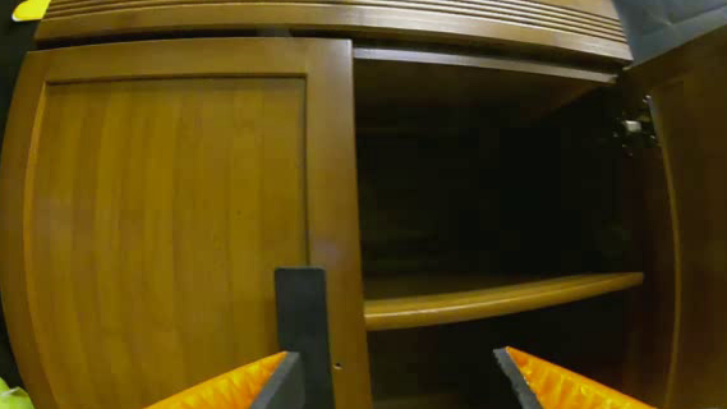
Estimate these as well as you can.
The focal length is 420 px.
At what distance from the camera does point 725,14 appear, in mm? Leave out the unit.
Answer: 659
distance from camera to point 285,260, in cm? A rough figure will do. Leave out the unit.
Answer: 26
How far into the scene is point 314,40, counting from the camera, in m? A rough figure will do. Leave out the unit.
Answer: 0.27
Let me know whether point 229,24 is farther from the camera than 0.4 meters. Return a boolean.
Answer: false
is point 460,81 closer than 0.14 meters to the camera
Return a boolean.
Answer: false
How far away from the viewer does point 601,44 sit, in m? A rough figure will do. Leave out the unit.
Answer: 0.30
